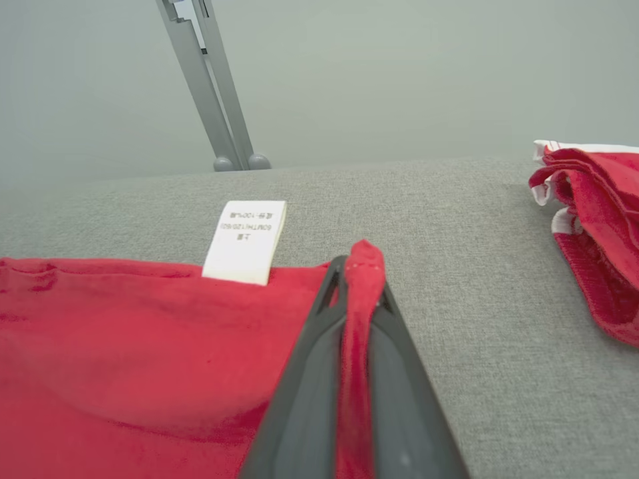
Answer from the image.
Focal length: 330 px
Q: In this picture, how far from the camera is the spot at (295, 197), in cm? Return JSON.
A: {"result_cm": 28.5}
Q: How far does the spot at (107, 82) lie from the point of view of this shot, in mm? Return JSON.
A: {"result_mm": 591}
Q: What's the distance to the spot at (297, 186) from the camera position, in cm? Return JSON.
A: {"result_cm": 30.5}
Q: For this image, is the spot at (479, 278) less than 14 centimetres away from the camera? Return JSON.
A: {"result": false}
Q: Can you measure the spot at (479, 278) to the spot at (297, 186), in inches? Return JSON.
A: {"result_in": 7.0}
